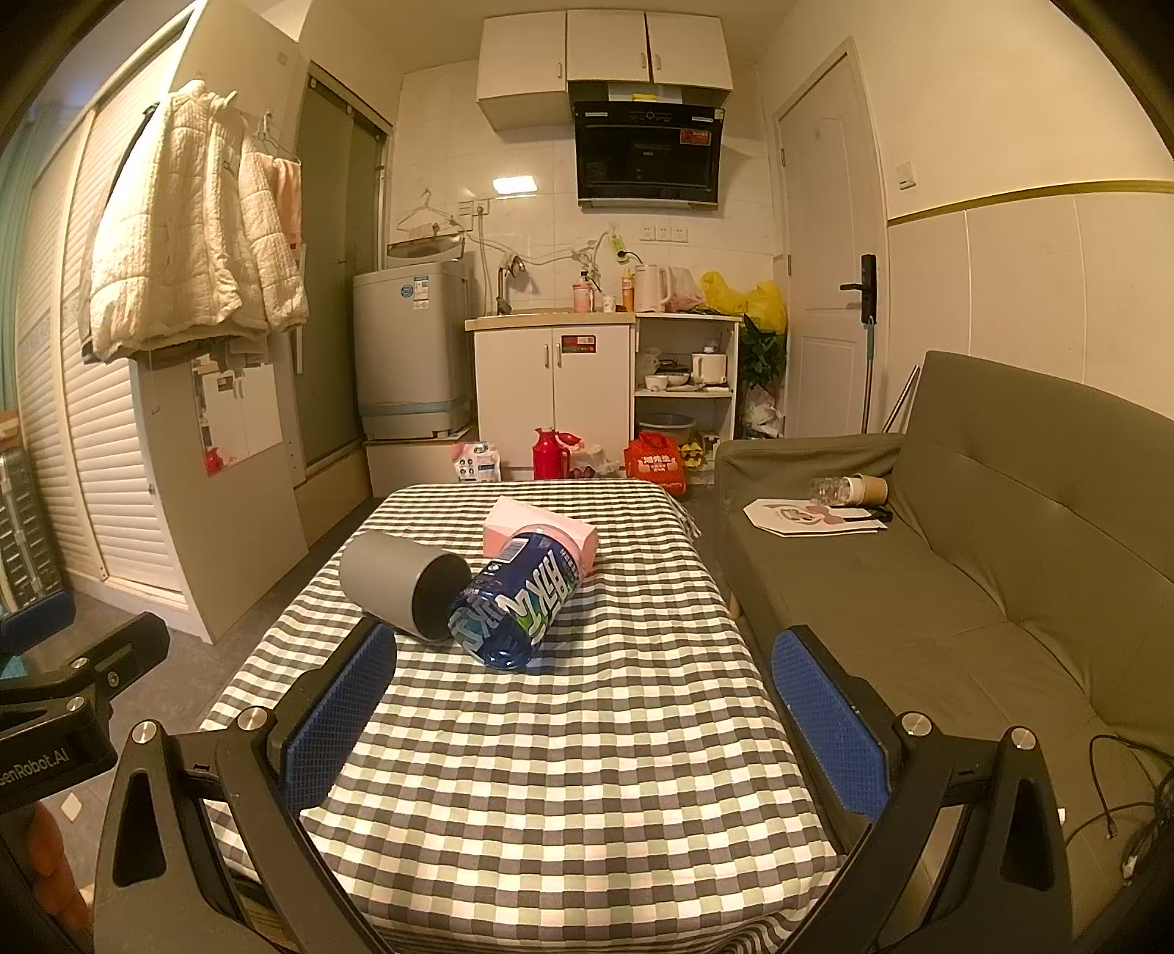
what is distance between the pink box @ x=511, y=514 and the bottle @ x=499, y=617
147 mm.
Judging by the image, how wide do you think the bottle @ x=499, y=617 is?
58 mm.
Can you tell how far the bottle @ x=499, y=617 is from the camera?
279 mm.
